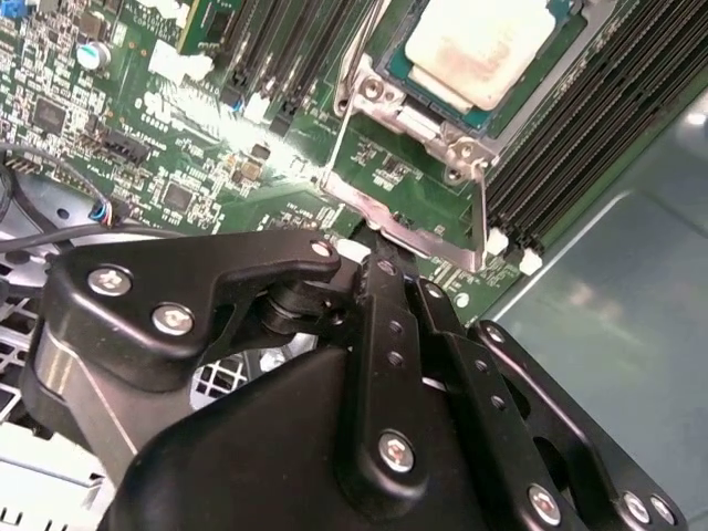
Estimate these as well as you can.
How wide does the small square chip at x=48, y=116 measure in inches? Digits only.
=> 0.5
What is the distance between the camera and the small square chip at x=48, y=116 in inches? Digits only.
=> 7.0
